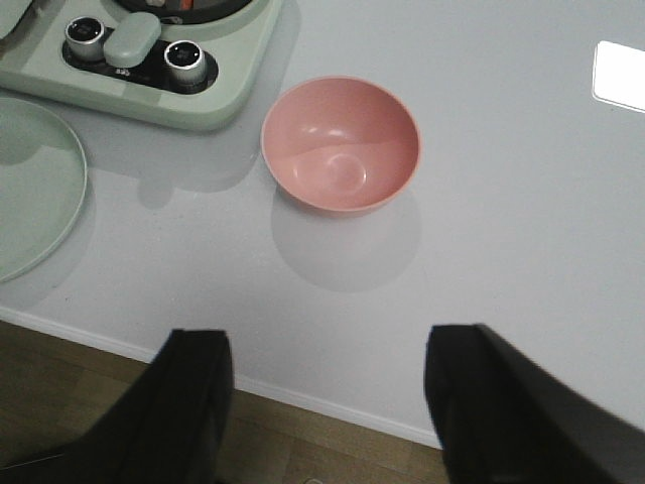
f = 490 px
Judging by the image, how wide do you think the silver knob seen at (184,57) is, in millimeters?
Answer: Maybe 32 mm.
